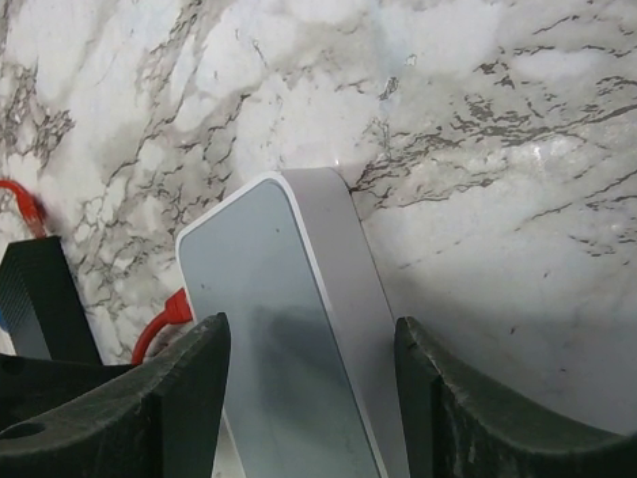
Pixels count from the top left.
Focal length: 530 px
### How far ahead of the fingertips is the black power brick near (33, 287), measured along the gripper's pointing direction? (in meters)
Roughly 0.106 m ahead of the tips.

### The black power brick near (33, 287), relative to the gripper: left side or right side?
My answer: left.

